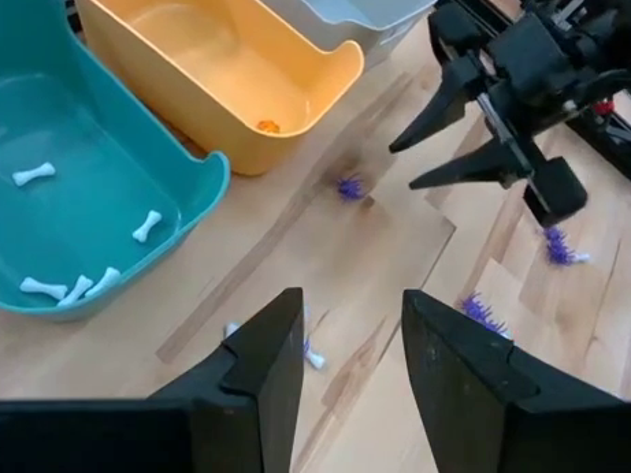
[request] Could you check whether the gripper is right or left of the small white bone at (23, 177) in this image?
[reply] right
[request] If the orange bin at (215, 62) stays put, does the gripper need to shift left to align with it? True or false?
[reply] true
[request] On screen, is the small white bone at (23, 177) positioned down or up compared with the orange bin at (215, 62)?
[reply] down
